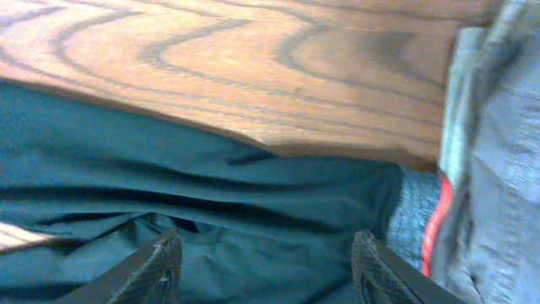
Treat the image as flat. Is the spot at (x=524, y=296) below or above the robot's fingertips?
below
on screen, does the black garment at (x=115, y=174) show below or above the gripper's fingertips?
above
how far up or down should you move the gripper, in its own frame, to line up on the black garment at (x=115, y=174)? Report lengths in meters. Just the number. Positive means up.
-0.064
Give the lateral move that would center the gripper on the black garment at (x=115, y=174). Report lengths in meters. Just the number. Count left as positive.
+0.155
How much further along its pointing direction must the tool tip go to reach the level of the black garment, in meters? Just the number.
0.167
